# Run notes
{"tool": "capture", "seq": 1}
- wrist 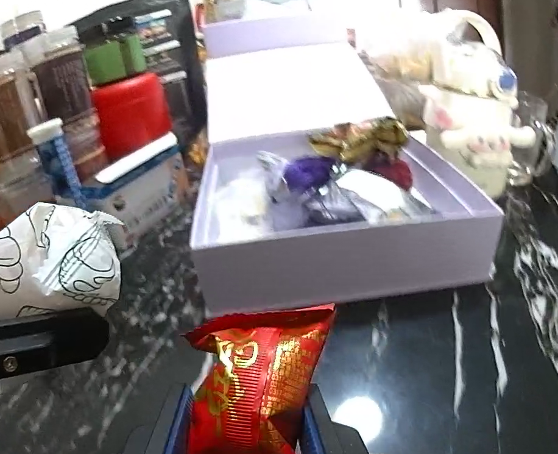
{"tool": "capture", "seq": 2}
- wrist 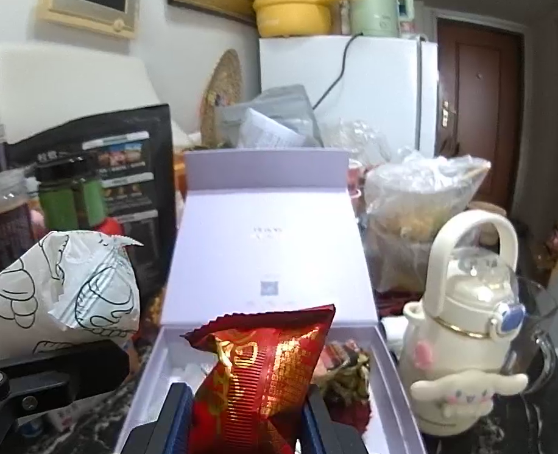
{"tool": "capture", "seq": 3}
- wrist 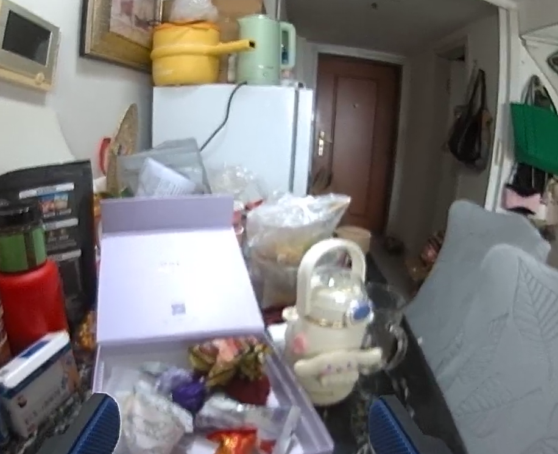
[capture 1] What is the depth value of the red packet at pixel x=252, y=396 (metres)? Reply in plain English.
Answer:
0.090 m or so.
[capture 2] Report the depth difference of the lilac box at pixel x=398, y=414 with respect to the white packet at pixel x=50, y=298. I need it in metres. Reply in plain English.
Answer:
Around 0.174 m deeper.
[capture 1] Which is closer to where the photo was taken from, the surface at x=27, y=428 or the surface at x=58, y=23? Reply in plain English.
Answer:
That would be the surface at x=27, y=428.
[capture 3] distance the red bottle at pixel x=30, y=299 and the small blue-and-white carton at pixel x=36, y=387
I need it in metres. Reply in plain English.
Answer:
Looks like 0.110 m.
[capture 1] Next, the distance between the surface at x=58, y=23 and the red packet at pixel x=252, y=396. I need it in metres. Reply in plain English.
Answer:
It comes to 0.653 m.
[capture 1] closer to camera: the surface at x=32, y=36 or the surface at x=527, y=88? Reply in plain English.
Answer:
The surface at x=32, y=36, it seems.
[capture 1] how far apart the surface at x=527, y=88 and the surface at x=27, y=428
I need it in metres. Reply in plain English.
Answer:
Estimated: 3.765 m.
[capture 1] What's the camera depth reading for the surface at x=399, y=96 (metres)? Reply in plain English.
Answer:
Roughly 0.557 m from the viewpoint.
